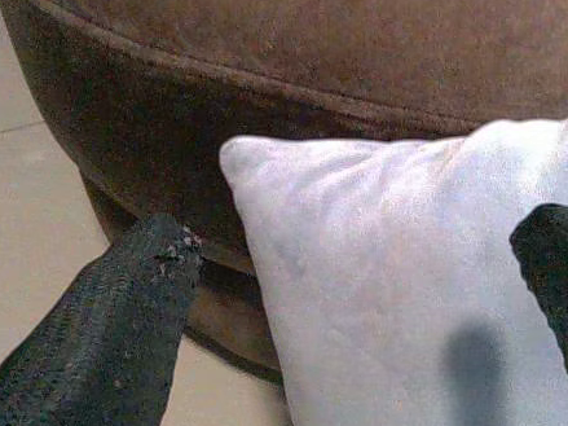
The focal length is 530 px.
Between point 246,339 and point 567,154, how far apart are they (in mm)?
320

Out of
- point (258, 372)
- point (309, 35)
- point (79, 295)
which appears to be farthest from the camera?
point (258, 372)

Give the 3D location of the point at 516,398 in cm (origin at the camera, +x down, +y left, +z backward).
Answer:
(5.5, -6.9, -15.2)

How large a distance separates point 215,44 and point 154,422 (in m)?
0.186

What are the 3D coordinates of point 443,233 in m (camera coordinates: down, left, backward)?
(0.007, -0.050, -0.163)

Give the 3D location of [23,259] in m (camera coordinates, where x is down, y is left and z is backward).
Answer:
(0.053, 0.293, -0.621)

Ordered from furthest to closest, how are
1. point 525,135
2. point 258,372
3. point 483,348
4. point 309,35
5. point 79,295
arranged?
point 258,372
point 309,35
point 525,135
point 483,348
point 79,295

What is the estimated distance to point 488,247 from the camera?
0.158 m

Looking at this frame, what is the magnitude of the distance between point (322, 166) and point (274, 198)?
0.021 m

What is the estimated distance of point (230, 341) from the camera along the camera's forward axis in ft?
1.503

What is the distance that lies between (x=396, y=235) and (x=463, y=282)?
25 millimetres

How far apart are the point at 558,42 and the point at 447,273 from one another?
0.117m

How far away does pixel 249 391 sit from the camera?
50.9 centimetres

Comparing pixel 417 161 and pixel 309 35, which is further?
pixel 309 35

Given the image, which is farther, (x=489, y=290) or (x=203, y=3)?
(x=203, y=3)

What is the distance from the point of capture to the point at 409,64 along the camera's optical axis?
0.696ft

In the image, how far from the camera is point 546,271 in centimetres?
9.2

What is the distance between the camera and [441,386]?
15.7 cm

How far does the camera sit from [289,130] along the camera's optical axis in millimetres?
239

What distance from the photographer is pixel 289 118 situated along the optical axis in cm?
23.4

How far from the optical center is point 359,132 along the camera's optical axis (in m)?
0.227

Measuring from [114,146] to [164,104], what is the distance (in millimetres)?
70

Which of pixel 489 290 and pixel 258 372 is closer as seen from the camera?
pixel 489 290
